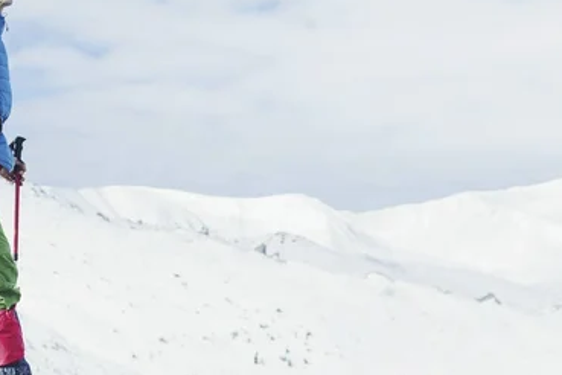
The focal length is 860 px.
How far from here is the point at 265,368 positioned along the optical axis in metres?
20.6

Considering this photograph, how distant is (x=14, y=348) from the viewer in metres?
5.35

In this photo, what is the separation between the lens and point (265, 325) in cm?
2294

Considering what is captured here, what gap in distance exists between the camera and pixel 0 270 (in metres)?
5.28

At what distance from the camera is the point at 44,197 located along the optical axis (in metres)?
28.2

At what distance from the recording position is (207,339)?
21235 mm

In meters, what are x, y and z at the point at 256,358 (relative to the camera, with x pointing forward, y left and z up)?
(20.83, 0.60, -4.13)

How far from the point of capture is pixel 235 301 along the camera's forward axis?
24117mm

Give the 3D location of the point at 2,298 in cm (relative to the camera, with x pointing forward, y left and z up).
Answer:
(528, 173, -69)

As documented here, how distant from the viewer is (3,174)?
5.37 meters

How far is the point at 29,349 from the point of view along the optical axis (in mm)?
15888
